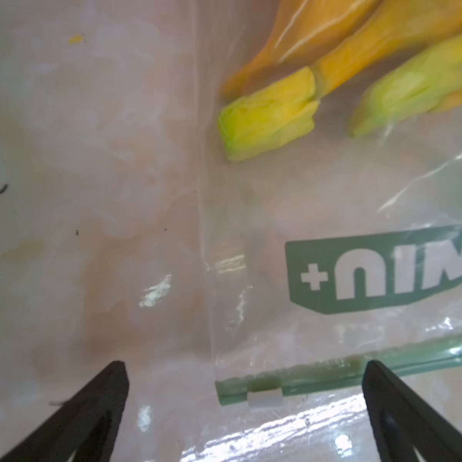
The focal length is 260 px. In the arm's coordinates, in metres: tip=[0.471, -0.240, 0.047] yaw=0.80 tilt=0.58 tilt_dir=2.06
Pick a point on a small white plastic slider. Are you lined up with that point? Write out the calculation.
Small white plastic slider: at (258, 403)
Going straight down, the gripper lands at: (237, 343)
Gap right in the image ≈ 0.009 m
Gap up in the image ≈ -0.023 m
Image right, in the arm's axes = (cos(yaw), sin(yaw)) = (cos(0.80), sin(0.80)) = (0.697, 0.717)
Image up, in the arm's axes = (-sin(yaw), cos(yaw)) = (-0.717, 0.697)
Move = gap right * image right + gap up * image up = 0.009 * (0.697, 0.717) + (-0.023) * (-0.717, 0.697) = (0.023, -0.010) m
Goal = tip + move = (0.471, -0.240) + (0.023, -0.010) = (0.494, -0.250) m
Length of the move = sqrt(0.023^2 + (-0.010)^2) = 0.025 m
Lined up (within 0.02 m)? 0.025 >= 0.02, so no
